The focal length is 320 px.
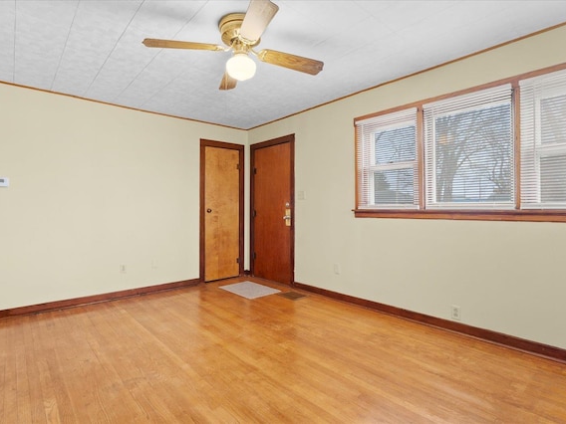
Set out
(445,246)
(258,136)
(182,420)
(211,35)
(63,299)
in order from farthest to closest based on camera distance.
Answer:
(258,136)
(63,299)
(445,246)
(211,35)
(182,420)

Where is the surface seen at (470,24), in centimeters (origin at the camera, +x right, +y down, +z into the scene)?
(140, -140, 239)

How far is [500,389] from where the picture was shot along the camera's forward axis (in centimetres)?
206

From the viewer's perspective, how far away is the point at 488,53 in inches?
109

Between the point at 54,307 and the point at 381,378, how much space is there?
11.9ft

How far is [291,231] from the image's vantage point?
15.5 feet

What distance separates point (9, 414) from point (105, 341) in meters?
0.98

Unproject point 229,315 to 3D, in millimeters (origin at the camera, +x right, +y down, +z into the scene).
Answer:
(-583, 1125, 3454)

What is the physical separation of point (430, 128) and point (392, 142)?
0.45 metres

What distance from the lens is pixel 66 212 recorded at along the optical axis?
3.74 m

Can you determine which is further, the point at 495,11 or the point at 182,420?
the point at 495,11

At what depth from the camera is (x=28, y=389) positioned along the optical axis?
204 centimetres

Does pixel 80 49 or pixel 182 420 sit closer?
pixel 182 420

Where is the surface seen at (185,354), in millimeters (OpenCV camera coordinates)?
(-779, 1144, 2529)

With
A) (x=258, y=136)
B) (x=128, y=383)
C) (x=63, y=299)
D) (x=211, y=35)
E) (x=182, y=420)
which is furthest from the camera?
(x=258, y=136)

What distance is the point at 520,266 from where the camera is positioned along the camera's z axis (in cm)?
262

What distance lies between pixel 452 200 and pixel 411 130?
852 mm

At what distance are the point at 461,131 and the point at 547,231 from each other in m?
1.09

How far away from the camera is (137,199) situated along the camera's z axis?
4.30 metres

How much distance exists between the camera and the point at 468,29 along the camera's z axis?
246 cm

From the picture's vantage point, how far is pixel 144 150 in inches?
172

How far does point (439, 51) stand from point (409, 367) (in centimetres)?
263

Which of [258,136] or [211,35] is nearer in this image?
[211,35]
